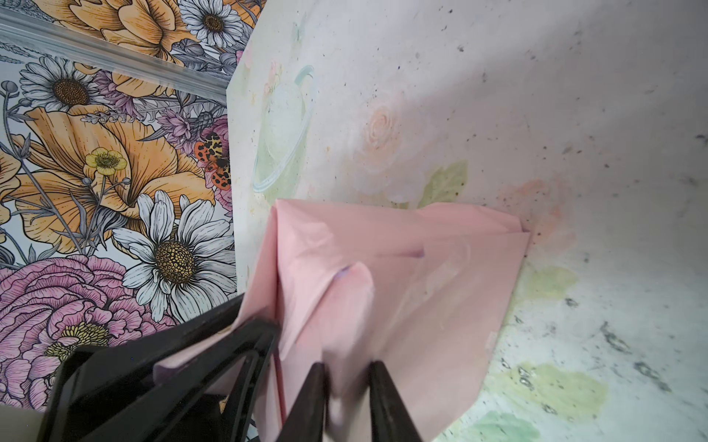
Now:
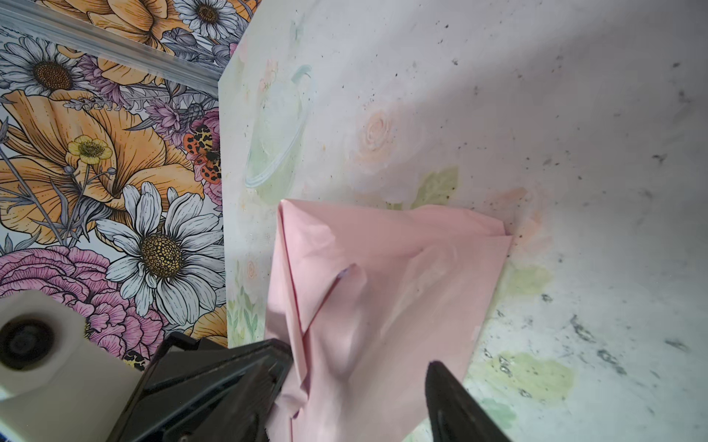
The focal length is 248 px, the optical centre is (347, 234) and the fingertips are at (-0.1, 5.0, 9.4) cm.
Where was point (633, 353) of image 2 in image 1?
[679, 366]
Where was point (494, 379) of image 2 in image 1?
[513, 392]
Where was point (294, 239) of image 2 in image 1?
[287, 238]
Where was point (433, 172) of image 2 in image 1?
[441, 167]
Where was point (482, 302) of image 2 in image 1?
[498, 306]
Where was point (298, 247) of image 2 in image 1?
[291, 246]
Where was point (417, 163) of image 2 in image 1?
[423, 159]
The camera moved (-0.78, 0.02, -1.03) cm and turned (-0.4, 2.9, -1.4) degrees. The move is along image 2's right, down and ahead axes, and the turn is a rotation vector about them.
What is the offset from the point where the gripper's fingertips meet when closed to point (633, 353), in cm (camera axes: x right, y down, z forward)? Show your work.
Match in image 1: (679, 366)
Lens distortion: small
Corrected for the turn = (679, 366) rotated by (0.4, -2.9, 1.4) degrees = (642, 363)
Disparity in y = 363 - 353 = 10 px
Pixels from centre = 363 - 234 = 129 px
Depth = (focal length * move down - pixels from centre * move ahead) / disparity = (248 * 0.02 - 129 * (-1.03)) / 10 = (4.96 - (-132.87)) / 10 = 137.83 / 10 = 13.8 cm
Right of the camera: about 16.0 cm
Down from the camera: about 6.2 cm
From the fingertips = (right, down, depth) - fingertips = (16.0, 6.2, 13.8) - (-0.1, 5.0, 9.4) = (16.1, 1.2, 4.4) cm
Is that point where the fingertips would close? no
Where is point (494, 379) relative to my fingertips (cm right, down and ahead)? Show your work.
Match in image 1: (513, 392)
Lens distortion: small
Corrected for the turn = (513, 392) rotated by (0.4, -2.9, 1.4) degrees = (491, 388)
Disparity in y = 388 - 379 = 9 px, too small to triangulate
Depth by eye: about 17.8 cm
Right of the camera: about 10.6 cm
Down from the camera: about 9.8 cm
From the fingertips = (right, down, depth) - fingertips = (10.6, 9.8, 17.8) - (-0.1, 5.0, 9.4) = (10.7, 4.8, 8.4) cm
Is that point where the fingertips would close? no
